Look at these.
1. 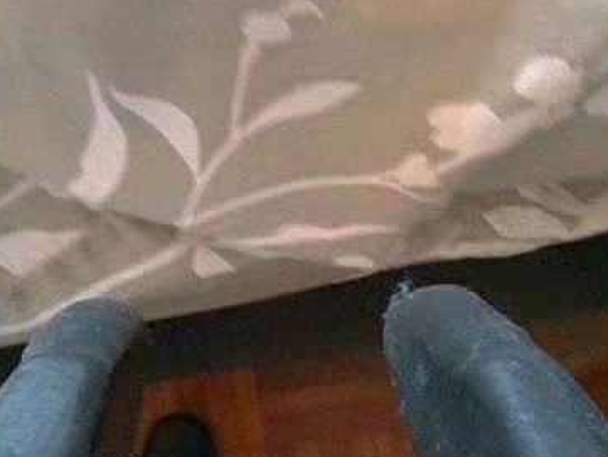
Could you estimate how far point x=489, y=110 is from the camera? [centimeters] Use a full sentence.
The photo places point x=489, y=110 at a depth of 18.1 cm.
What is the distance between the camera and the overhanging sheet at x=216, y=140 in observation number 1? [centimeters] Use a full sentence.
The depth of the overhanging sheet at x=216, y=140 in observation number 1 is 18.3 cm.
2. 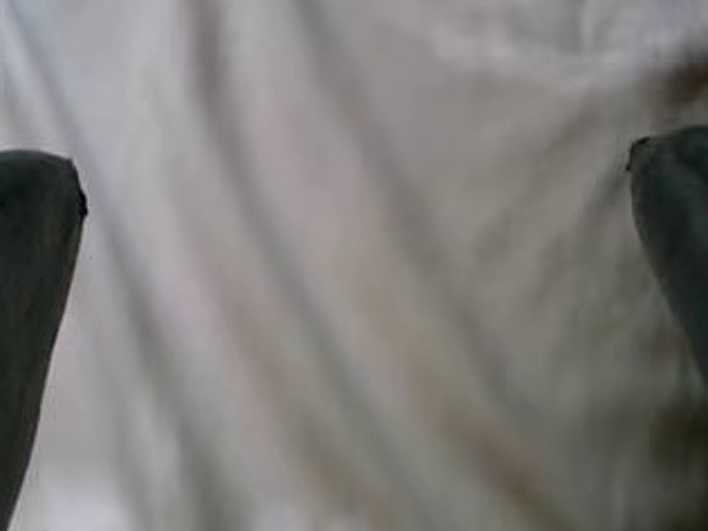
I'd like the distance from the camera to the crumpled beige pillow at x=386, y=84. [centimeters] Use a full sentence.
The depth of the crumpled beige pillow at x=386, y=84 is 33.3 cm.
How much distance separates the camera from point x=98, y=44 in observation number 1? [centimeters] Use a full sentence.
Along the camera's viewing axis, point x=98, y=44 in observation number 1 is 15.5 cm out.
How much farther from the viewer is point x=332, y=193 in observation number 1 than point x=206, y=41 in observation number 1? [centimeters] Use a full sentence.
Point x=332, y=193 in observation number 1 sits deeper in the scene than point x=206, y=41 in observation number 1, by 4.3 cm.
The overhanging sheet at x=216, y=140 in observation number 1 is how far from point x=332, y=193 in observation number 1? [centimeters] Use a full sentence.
Going straight from point x=332, y=193 in observation number 1 to the overhanging sheet at x=216, y=140 in observation number 1 covers 4.0 cm.
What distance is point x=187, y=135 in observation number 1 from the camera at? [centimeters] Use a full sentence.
Point x=187, y=135 in observation number 1 appears at a camera distance of 18.1 cm.
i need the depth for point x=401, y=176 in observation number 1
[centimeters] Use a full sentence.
The estimated depth of point x=401, y=176 in observation number 1 from the camera is 20.2 cm.
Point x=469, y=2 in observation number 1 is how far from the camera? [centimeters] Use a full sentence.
Point x=469, y=2 in observation number 1 sits 16.2 cm from the camera.
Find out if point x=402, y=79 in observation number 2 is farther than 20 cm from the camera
Yes
